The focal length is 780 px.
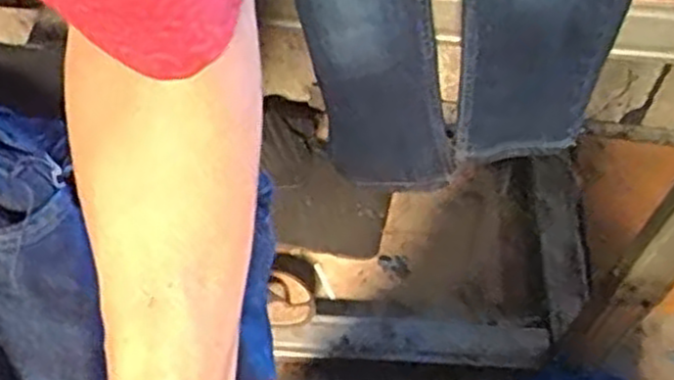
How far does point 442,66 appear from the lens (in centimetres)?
67.4

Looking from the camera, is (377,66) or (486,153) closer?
(377,66)

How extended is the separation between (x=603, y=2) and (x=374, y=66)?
0.190m

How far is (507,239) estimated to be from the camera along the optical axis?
4.470 feet

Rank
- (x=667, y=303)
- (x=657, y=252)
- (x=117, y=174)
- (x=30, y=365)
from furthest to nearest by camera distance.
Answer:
1. (x=667, y=303)
2. (x=657, y=252)
3. (x=30, y=365)
4. (x=117, y=174)

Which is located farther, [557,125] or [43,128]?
[557,125]

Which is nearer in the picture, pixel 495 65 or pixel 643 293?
pixel 495 65

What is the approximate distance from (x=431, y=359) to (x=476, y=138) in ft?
2.211

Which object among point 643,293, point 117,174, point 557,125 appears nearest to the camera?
point 117,174

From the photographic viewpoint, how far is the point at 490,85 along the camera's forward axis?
66.5 centimetres

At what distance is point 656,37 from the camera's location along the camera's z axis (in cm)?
66.1

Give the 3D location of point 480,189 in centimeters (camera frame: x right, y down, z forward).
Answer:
(25.5, -0.2, 138.3)

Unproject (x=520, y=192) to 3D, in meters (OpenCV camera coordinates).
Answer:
(0.323, 0.003, 1.369)

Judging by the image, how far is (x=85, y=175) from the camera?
325mm

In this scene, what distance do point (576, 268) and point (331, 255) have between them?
0.416 metres

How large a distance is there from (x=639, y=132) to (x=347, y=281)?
0.649 m

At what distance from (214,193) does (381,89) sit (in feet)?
1.213

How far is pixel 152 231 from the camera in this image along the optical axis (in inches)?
12.11

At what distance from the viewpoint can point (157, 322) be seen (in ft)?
1.028

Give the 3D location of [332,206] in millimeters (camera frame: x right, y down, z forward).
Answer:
(-8, 28, 1407)

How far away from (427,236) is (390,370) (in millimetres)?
248

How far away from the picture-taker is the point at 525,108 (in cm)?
68.4

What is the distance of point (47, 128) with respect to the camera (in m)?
0.413
